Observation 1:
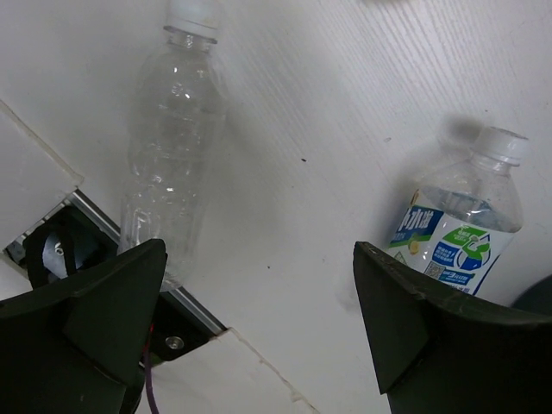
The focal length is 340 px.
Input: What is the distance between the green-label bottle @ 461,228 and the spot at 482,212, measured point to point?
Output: ~1.1 inches
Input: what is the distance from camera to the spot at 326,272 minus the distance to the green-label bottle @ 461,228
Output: The gap is 3.9 inches.
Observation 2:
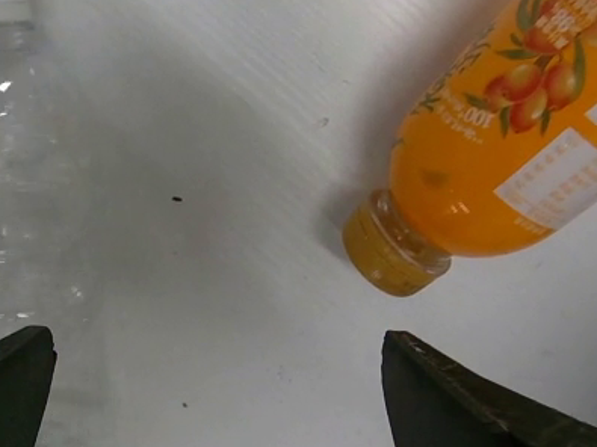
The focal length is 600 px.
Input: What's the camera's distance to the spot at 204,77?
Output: Close to 9.0 inches.
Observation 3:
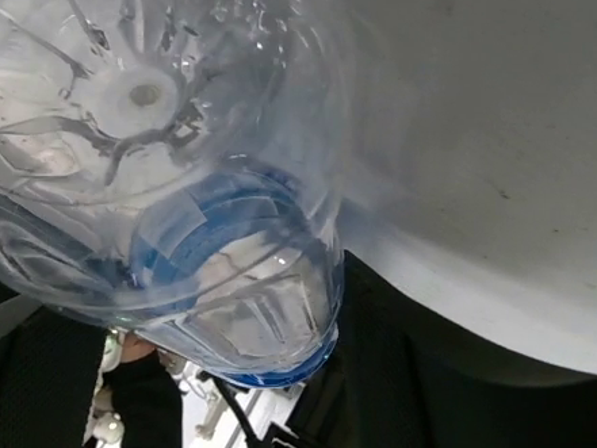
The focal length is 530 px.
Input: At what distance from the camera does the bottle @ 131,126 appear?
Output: Depth: 3.6 inches.
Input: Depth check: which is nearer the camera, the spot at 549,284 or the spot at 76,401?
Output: It's the spot at 76,401.
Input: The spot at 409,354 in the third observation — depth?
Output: The depth is 3.3 inches.
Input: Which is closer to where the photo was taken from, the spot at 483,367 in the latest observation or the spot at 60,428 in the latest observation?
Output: the spot at 483,367 in the latest observation
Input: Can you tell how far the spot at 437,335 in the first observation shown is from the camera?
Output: The depth is 2.8 inches.
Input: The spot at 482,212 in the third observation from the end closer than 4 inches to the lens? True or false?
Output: False.
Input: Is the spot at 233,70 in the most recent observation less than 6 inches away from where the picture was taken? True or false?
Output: True.
